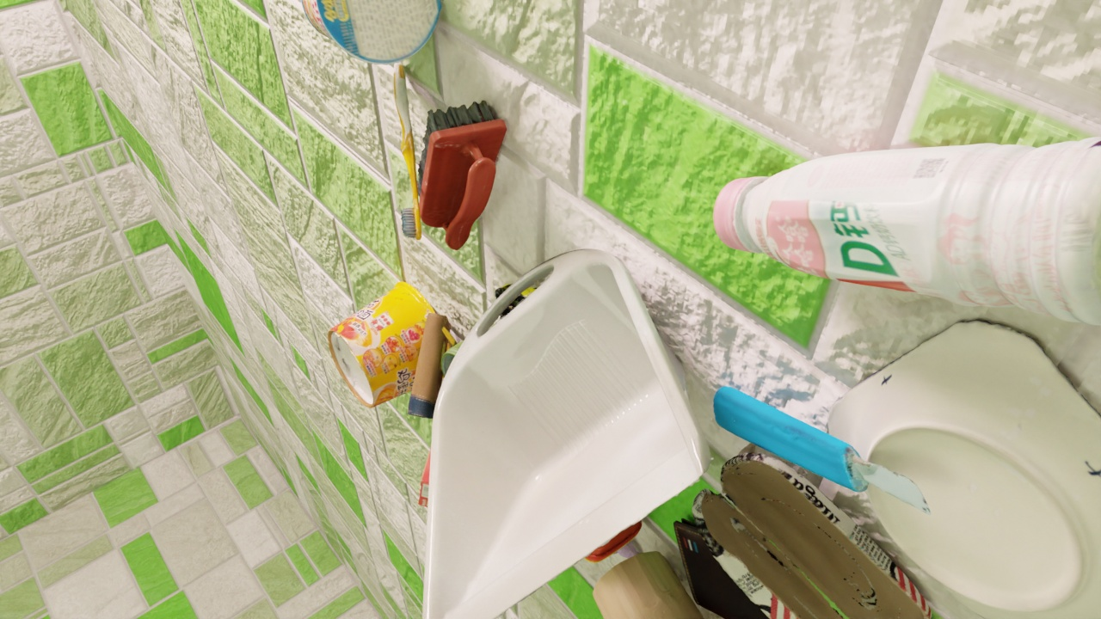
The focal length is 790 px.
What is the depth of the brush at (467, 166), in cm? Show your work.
Edges: (481, 101), (455, 250)
Real span across the view ≈ 13.0 cm
Span in the image = √((481 - 455)² + (250 - 101)²) = 151 px
Depth = focal length · real span / span in the image = 790 · 13.0 / 151 = 68.0 cm
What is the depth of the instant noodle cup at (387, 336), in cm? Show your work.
Edges: (340, 374), (434, 310)
Real span across the view ≈ 14.1 cm
Span in the image = √((434 - 340)² + (374 - 310)²) = 114 px
Depth = focal length · real span / span in the image = 790 · 14.1 / 114 = 97.7 cm
